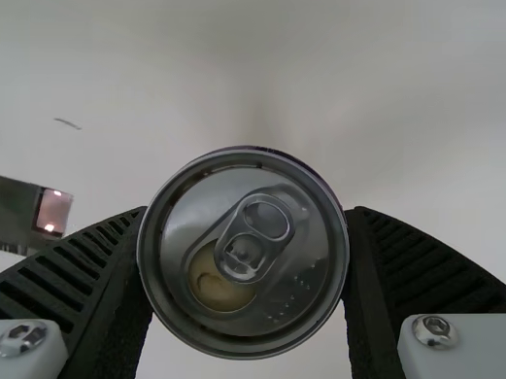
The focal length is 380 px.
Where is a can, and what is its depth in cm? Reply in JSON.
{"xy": [243, 251], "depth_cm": 9.4}
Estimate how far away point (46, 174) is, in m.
0.318
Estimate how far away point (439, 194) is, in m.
0.303
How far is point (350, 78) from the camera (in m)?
0.306
